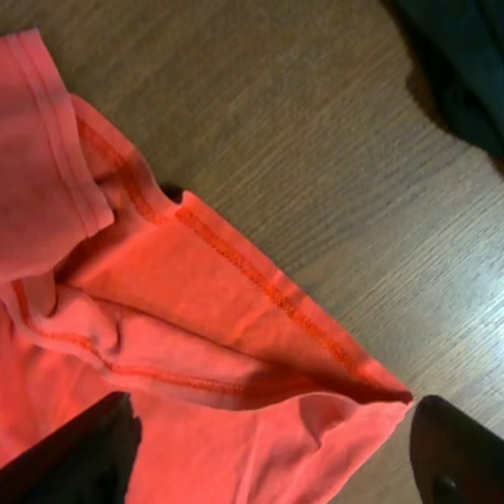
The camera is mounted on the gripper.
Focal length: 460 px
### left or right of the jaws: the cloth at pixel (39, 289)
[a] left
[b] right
[a] left

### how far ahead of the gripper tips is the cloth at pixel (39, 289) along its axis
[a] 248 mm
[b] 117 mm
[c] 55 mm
[b] 117 mm

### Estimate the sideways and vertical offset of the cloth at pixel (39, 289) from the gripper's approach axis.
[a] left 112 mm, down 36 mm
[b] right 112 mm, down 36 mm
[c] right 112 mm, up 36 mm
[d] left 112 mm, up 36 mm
[a] left 112 mm, down 36 mm

